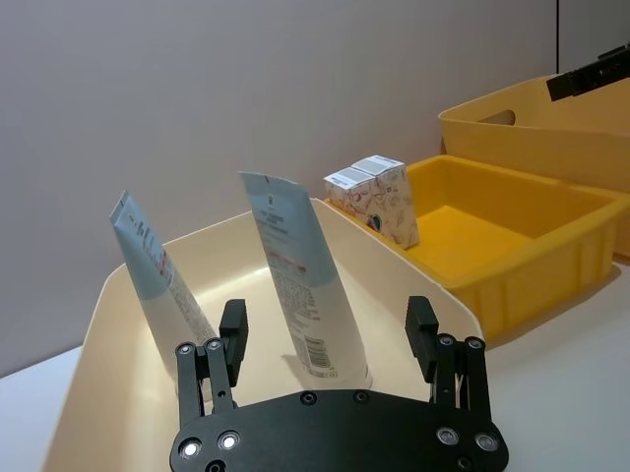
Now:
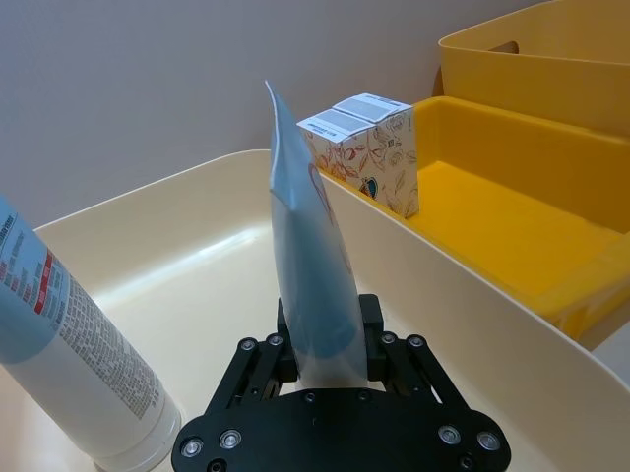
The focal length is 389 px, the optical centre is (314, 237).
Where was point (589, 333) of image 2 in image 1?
[525, 322]
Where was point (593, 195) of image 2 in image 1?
[550, 225]
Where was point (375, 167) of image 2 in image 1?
[378, 207]
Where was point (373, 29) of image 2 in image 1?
[385, 109]
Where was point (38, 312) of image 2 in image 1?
[161, 274]
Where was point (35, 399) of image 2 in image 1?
[153, 329]
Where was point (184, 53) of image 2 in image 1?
[249, 134]
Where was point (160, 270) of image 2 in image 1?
[226, 284]
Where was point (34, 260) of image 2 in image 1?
[159, 251]
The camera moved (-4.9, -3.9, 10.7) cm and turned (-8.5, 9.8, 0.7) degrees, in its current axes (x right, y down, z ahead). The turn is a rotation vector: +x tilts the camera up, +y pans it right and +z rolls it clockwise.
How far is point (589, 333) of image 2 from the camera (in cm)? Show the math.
Same point in image 1: (525, 322)
Lens distortion: small
With the camera's turn undone = (525, 322) rotated by (8.5, -9.8, -0.7) degrees = (443, 257)
Parallax in x = 443 - 589 = -146 px
Pixels from centre = 443 - 314 = 129 px
Depth = (focal length * move right - pixels from centre * move ahead) / parallax = (389 * (-4.9) - 129 * 10.7) / (-146) = (-1906.1 - 1380.3) / (-146) = -3286.4 / (-146) = 22.5 cm
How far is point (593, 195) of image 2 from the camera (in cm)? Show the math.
Same point in image 1: (550, 225)
Lens distortion: small
With the camera's turn undone = (550, 225) rotated by (8.5, -9.8, -0.7) degrees = (469, 168)
Parallax in x = 469 - 593 = -124 px
Pixels from centre = 469 - 314 = 155 px
Depth = (focal length * move right - pixels from centre * move ahead) / parallax = (389 * (-4.9) - 155 * 10.7) / (-124) = (-1906.1 - 1658.5) / (-124) = -3564.6 / (-124) = 28.7 cm
